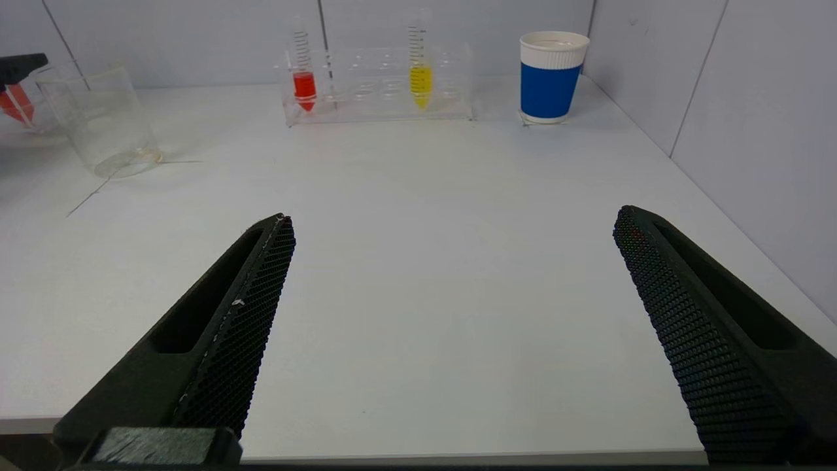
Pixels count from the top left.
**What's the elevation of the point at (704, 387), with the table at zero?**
139 millimetres.

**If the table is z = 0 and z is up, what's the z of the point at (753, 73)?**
107 millimetres.

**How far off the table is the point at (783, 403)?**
153 millimetres.

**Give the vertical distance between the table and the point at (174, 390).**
155 millimetres.

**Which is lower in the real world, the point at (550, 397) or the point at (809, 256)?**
The point at (550, 397).

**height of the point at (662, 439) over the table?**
0 millimetres.

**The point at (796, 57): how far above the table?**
126 millimetres.

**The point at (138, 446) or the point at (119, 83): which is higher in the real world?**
The point at (138, 446).

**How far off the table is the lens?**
216 millimetres.

